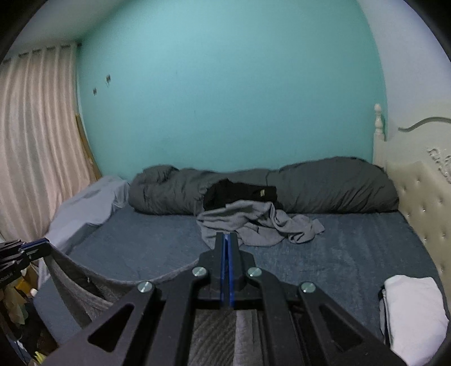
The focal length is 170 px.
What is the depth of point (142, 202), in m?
1.090
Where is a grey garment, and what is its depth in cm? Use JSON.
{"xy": [259, 225], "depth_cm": 82.4}
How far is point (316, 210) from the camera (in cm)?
81.8
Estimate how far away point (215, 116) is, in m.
1.135
